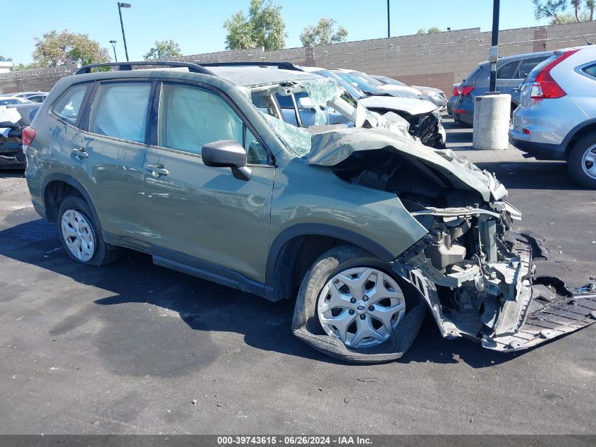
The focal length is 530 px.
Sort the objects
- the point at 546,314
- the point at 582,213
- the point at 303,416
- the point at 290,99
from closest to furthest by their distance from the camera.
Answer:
1. the point at 303,416
2. the point at 546,314
3. the point at 290,99
4. the point at 582,213

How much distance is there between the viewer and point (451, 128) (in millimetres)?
15562

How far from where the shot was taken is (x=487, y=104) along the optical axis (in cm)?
1066

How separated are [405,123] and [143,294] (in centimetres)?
324

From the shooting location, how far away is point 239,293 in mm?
4723

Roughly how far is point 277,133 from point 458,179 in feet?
4.30

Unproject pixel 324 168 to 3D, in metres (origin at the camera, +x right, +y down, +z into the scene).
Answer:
(0.18, -0.37, 3.59)

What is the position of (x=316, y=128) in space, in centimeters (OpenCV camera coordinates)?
(16, -84, 463)

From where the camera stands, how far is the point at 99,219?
4949mm

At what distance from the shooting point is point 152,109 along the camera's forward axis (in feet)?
14.5

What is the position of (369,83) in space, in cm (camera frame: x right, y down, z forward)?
(199, -386, 1455)

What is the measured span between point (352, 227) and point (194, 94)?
1745mm

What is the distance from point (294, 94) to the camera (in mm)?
4566

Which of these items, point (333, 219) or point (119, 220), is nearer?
point (333, 219)

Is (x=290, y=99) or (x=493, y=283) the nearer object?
(x=493, y=283)

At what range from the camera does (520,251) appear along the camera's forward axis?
4246mm

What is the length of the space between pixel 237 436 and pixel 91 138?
3.21 meters

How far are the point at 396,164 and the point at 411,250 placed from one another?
72cm

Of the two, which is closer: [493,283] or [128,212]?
[493,283]

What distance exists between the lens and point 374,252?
3.38m

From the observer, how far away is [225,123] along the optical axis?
13.1 ft

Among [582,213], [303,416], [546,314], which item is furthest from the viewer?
[582,213]

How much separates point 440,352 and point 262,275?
1357mm
